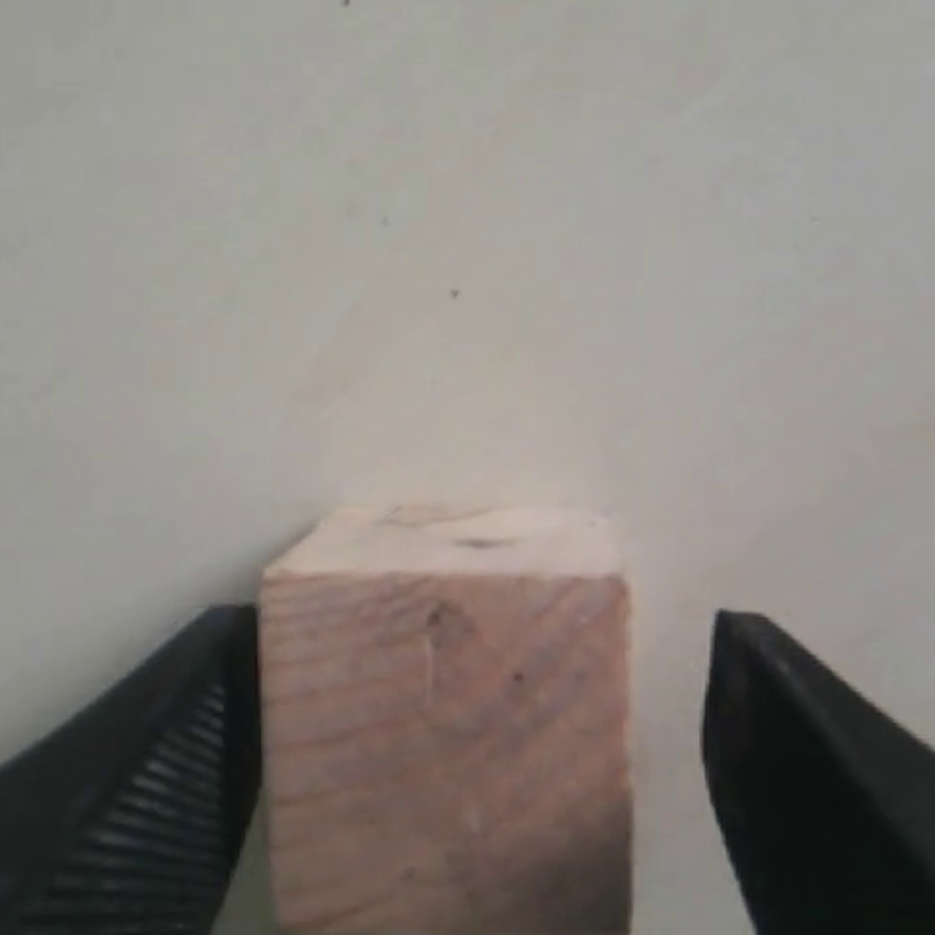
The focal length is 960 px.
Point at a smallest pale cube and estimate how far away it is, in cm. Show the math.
Position in the image: (443, 651)
Edge pixels: (265, 721), (626, 721)
Size in the image = 626 - 265 = 361 px
Physical size ≈ 3.7 cm
Distance from the camera = focal length * physical size / size in the image = 960 * 3.7 / 361 = 9.8 cm
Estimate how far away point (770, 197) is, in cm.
13.3
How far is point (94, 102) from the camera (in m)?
0.135
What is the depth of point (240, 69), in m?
0.134
